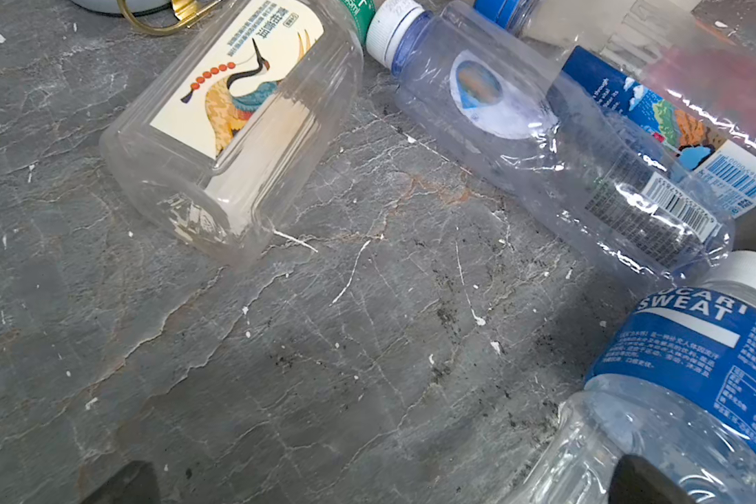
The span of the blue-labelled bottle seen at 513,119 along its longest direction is 176mm.
